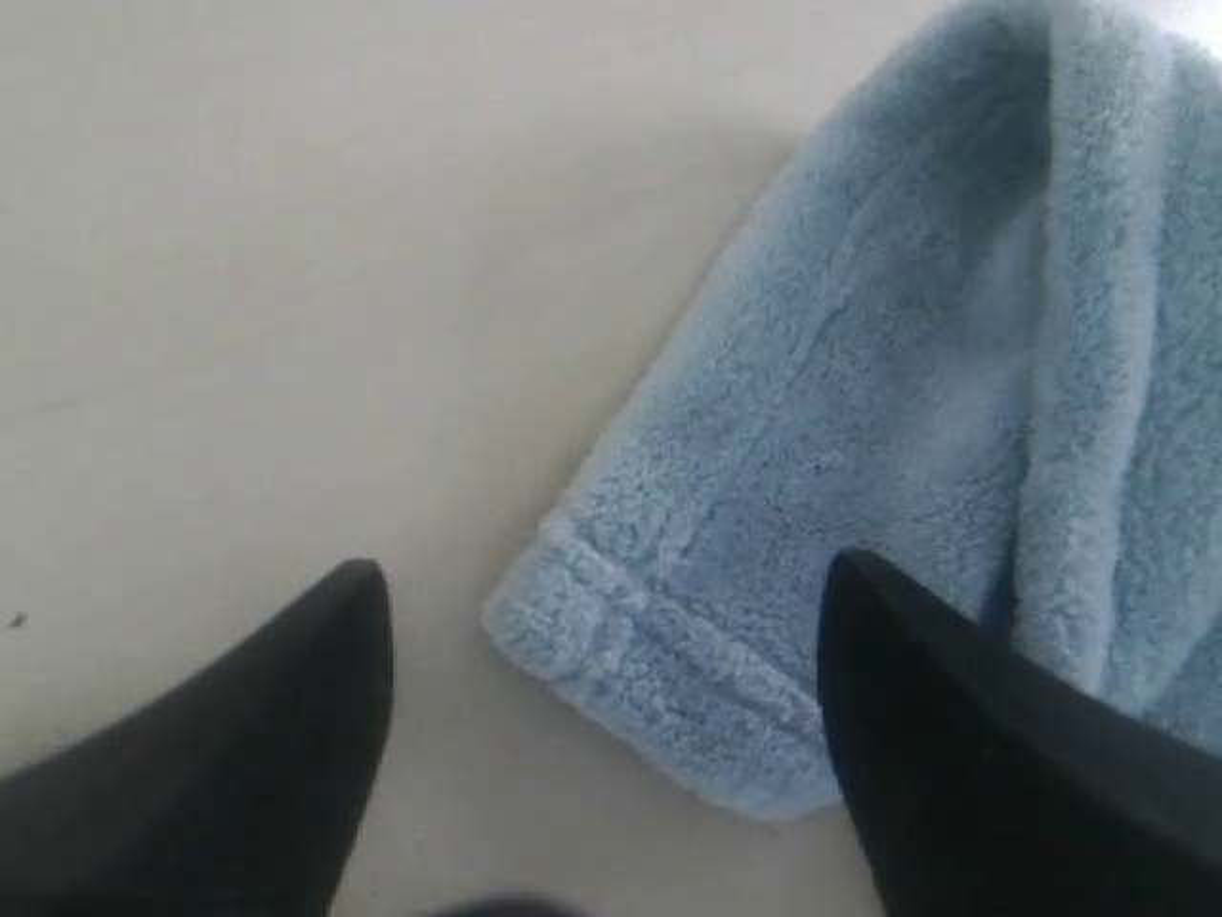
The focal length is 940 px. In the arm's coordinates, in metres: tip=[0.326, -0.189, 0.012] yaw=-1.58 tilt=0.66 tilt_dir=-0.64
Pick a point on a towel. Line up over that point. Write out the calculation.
Towel: at (944, 363)
Where the gripper would land: (548, 651)
Error right in the picture ~ 0.077 m
Error up in the picture ~ 0.051 m
Picture right, in the arm's axes = (cos(yaw), sin(yaw)) = (cos(-1.58), sin(-1.58)) = (-0.009, -1.000)
Picture up, in the arm's axes = (-sin(yaw), cos(yaw)) = (1.000, -0.009)
Move = error right * picture right + error up * picture up = 0.077 * (-0.009, -1.000) + 0.051 * (1.000, -0.009) = (0.050, -0.077) m
New position = tip + move = (0.326, -0.189) + (0.050, -0.077) = (0.376, -0.266) m
Length of the move = sqrt(0.050**2 + (-0.077)**2) = 0.092 m
Lined up already (within 0.02 m)? 0.092 >= 0.02, so no
